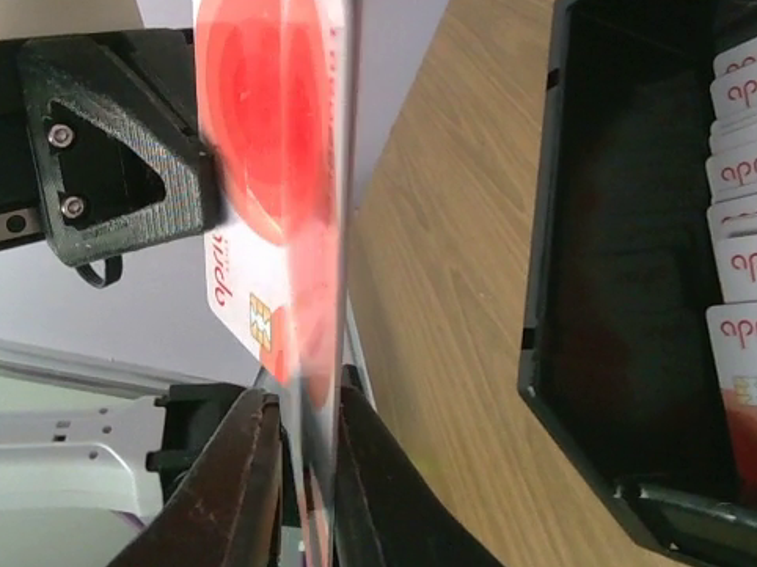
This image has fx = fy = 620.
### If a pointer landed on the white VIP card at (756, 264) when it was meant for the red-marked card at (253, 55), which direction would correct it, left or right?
left

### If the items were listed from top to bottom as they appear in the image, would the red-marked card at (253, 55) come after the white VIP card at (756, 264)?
no

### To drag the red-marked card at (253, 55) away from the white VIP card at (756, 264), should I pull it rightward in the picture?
no

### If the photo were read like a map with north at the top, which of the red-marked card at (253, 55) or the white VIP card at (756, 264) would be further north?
the red-marked card

